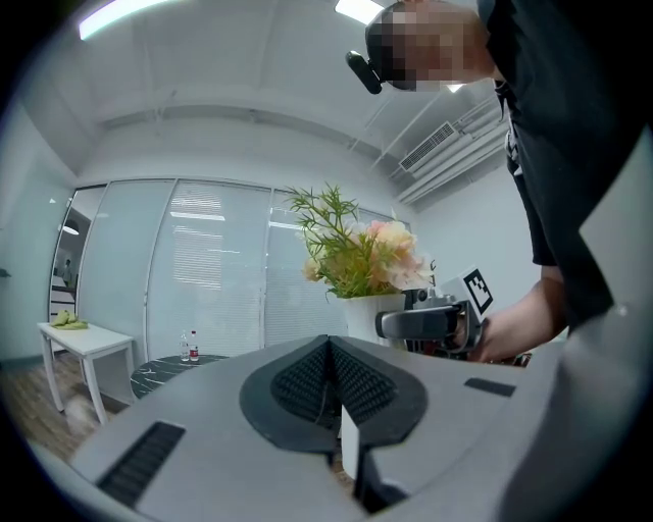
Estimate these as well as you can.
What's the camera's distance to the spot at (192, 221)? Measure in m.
The depth is 1.22m.

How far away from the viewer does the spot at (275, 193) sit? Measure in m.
Roughly 1.62m from the viewpoint.

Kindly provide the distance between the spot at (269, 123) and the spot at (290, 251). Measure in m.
Approximately 2.05m.

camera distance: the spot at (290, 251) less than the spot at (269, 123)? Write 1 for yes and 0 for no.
1

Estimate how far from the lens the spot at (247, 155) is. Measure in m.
The spot at (247, 155) sits about 1.58m away.

